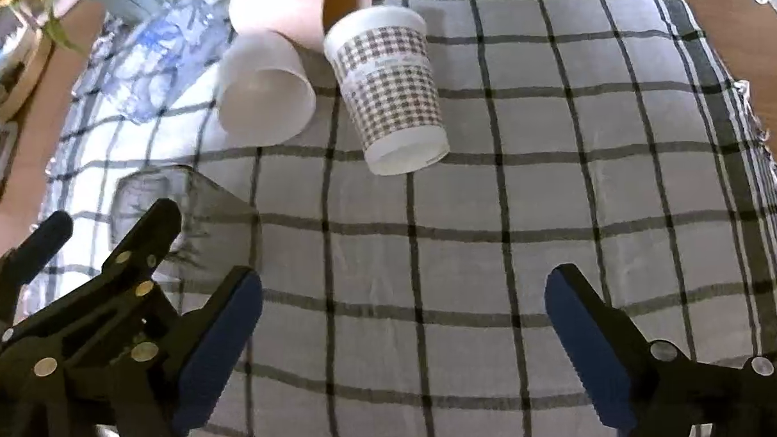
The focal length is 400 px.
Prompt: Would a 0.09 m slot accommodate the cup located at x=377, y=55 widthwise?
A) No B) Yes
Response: B

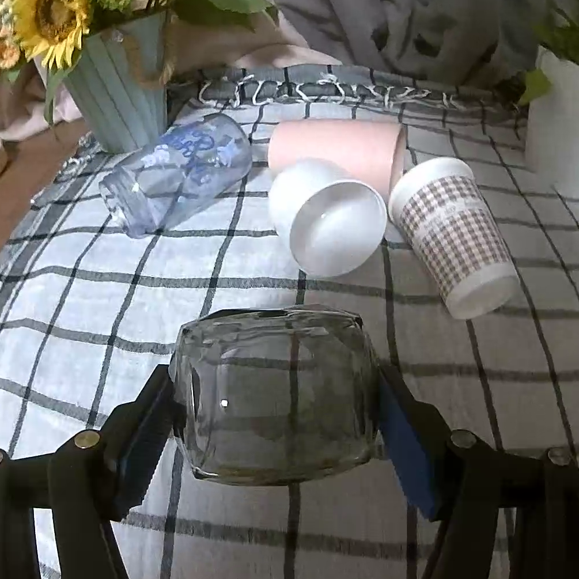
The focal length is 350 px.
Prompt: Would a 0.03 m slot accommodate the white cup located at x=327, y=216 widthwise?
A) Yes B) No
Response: B

